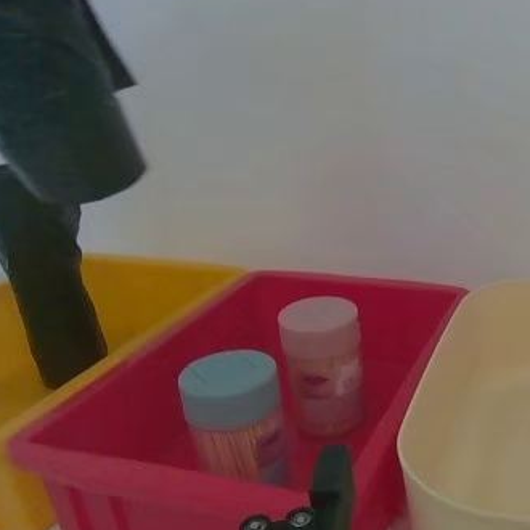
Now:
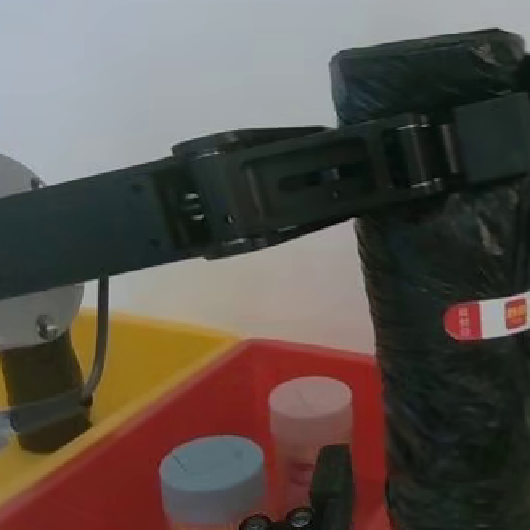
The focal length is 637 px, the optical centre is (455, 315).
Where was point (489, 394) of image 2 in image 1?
moved
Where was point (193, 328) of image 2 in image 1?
[201, 262]
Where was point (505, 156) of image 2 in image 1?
moved
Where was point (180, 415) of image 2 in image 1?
[194, 340]
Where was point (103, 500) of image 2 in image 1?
[128, 418]
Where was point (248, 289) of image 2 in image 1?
[251, 225]
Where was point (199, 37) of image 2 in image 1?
out of view
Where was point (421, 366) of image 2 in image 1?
moved
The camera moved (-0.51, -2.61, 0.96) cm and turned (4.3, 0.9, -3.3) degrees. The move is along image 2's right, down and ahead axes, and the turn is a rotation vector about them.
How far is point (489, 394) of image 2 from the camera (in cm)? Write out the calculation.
Match in image 1: it moved, so can't triangulate
Depth ≈ 17.7 cm
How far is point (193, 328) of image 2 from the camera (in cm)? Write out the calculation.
Match in image 1: (201, 262)
Lens distortion: small
Corrected for the turn = (201, 262) rotated by (-4.3, -0.9, 3.3) degrees = (193, 295)
Shift in y = 295 - 328 = -33 px
Pixels from centre = 295 - 315 = -20 px
Depth = (focal length × move down - pixels from centre × move ahead) / shift = (637 × (-2.61) - (-20) × 0.96) / (-33) = (-1662.57 - (-19.2)) / (-33) = -1643.37 / (-33) = 49.8 cm
